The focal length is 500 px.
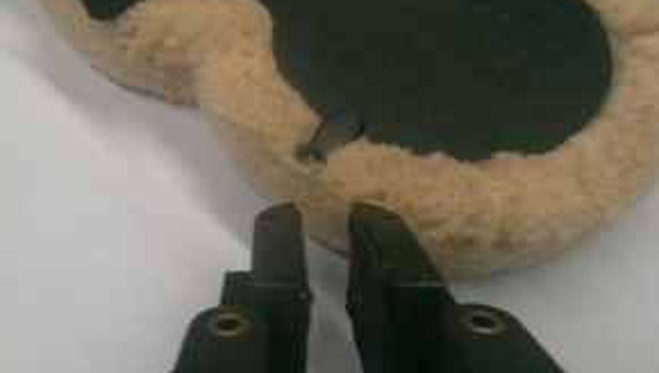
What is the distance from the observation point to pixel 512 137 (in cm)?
11.9

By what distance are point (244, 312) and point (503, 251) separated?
57mm

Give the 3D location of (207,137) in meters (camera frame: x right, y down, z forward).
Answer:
(-0.037, -0.015, 0.148)

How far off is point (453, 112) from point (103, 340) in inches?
3.97

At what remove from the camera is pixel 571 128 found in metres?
0.122

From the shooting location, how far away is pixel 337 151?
0.107 meters

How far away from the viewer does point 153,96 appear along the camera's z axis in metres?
0.156

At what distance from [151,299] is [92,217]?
3.1 centimetres

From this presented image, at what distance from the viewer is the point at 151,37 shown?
13.5 cm

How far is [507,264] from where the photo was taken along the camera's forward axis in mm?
107

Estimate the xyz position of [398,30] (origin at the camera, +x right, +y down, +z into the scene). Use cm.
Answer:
(1.9, -4.3, 14.3)

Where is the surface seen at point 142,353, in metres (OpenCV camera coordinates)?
(-0.044, 0.040, 0.111)

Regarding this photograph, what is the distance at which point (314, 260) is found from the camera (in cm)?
11.1

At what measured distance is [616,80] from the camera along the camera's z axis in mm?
133

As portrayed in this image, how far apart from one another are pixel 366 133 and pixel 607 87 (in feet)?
0.209

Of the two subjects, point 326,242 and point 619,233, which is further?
point 619,233

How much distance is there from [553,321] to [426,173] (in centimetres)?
5.5

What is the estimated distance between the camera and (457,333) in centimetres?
6.8

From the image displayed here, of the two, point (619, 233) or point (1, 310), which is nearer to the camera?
point (1, 310)

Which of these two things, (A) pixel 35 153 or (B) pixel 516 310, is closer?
(B) pixel 516 310

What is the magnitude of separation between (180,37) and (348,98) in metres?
0.050
